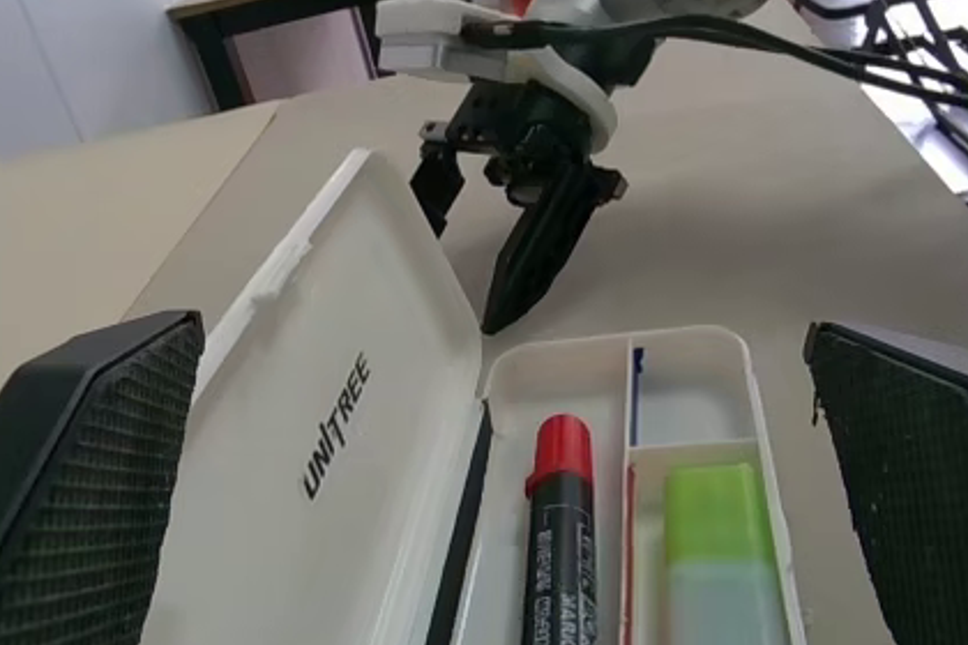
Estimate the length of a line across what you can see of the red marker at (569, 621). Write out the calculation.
Real size ≈ 1.7 cm
Opposite edges: (524, 621), (595, 621)
Size in the image = 595 - 524 = 71 px
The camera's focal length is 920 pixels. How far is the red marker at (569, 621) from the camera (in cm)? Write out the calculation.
Depth = focal length · real size / size in the image = 920 · 1.7 / 71 = 22.0 cm
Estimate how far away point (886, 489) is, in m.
0.085
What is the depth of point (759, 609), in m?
0.211
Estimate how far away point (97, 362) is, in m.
0.077
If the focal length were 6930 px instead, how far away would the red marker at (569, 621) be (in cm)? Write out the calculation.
Depth = focal length · real size / size in the image = 6930 · 1.7 / 71 = 165.9 cm
